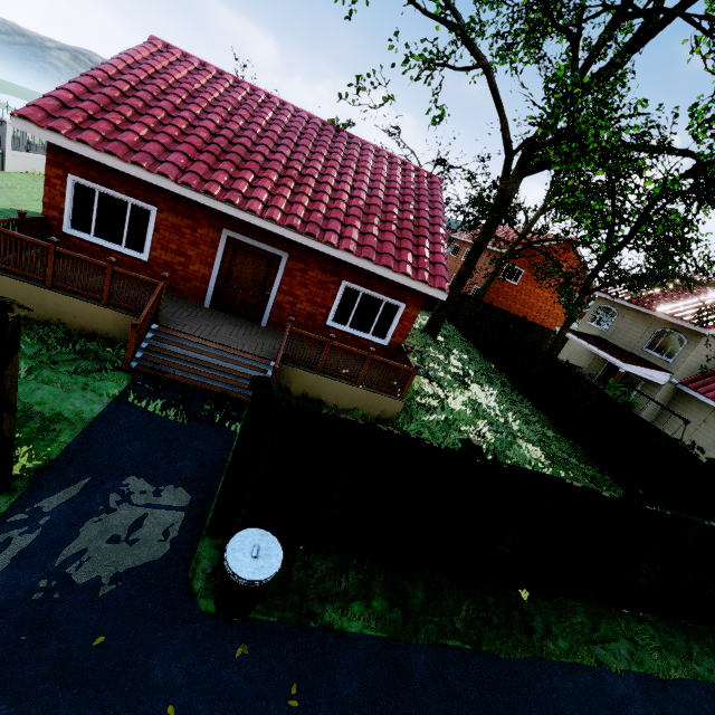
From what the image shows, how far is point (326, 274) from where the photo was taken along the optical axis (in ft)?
33.0

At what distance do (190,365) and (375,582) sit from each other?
227 inches

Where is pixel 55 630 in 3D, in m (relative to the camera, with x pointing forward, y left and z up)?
(3.62, 3.06, -2.77)

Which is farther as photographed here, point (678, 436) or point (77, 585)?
point (678, 436)

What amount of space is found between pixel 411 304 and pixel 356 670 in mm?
8441

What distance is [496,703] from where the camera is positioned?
4648 mm

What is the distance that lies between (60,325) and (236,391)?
160 inches

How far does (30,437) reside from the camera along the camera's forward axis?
5312 millimetres

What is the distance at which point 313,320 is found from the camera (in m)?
10.6

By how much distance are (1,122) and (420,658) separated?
82.5 feet

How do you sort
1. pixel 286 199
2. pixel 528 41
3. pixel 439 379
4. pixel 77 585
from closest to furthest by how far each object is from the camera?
pixel 77 585 → pixel 286 199 → pixel 439 379 → pixel 528 41

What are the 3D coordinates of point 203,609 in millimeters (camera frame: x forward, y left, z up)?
(4305, 1850, -3033)

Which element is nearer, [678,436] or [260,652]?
[260,652]

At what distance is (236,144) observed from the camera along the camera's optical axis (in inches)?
387

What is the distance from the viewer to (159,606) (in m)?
4.15

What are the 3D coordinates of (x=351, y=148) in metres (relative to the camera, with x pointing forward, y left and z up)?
(12.24, 0.21, 7.17)

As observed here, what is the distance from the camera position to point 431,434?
33.9ft

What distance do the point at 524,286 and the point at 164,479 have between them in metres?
34.9

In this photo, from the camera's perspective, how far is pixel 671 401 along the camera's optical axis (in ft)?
66.4

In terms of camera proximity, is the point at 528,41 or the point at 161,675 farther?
the point at 528,41

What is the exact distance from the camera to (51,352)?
7.07 meters

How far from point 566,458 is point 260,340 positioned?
35.3 feet

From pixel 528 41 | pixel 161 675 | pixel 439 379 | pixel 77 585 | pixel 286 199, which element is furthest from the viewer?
pixel 528 41
